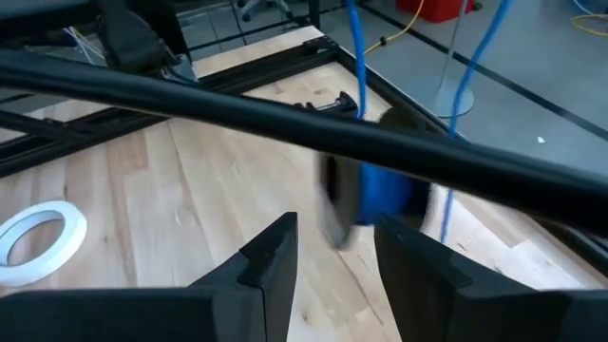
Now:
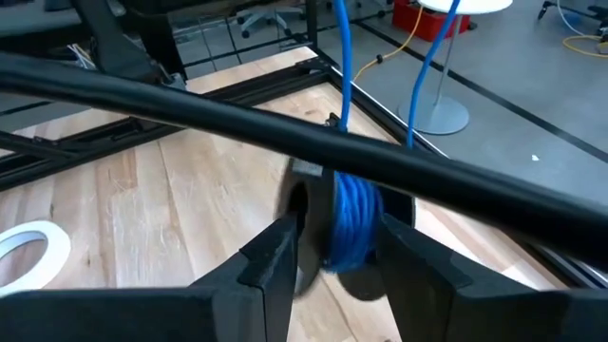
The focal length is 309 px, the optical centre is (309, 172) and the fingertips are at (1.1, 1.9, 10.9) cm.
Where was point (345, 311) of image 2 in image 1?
[361, 283]
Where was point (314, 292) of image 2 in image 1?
[332, 264]
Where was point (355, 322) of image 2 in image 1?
[372, 294]
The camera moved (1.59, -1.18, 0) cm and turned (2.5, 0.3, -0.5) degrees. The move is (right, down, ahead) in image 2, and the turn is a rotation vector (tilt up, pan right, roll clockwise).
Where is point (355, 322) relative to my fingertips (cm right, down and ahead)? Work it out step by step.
In image 1: (372, 294)
Lens distortion: small
With the camera's turn undone = (372, 294) rotated by (-2.5, -0.3, 0.5) degrees = (370, 310)
Disparity in x = 370 - 355 = 15 px
Pixels from centre = 370 - 309 = 61 px
Depth = (focal length * move right - pixels from centre * move ahead) / disparity = (309 * 1.59 - 61 * 0) / 15 = (491.31 - 0) / 15 = 491.31 / 15 = 32.8 cm
Right of the camera = (x - centre x) * depth / focal length = (355 - 309) * 32.8 / 309 = 4.9 cm
Down from the camera = (y - centre y) * depth / focal length = (322 - 172) * 32.8 / 309 = 15.9 cm
From the fingertips = (right, down, depth) - fingertips = (4.9, 15.9, 32.8) - (1.1, 1.9, 10.9) = (3.8, 14.0, 21.9) cm
Would closing now pinch that exact spot? no
